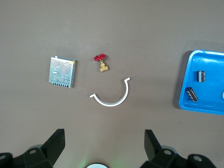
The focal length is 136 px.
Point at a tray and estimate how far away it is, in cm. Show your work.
Location: (185, 87)
Opposite edges: (200, 112), (207, 50)
Apparent size = √((207 − 200)² + (112 − 50)²) = 62 px
Actual size ≈ 26.6 cm
Depth = focal length × actual size ÷ apparent size = 136 × 26.6 ÷ 62 = 58.3 cm
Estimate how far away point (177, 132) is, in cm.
65.7
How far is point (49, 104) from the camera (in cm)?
66.1
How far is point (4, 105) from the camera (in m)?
0.672
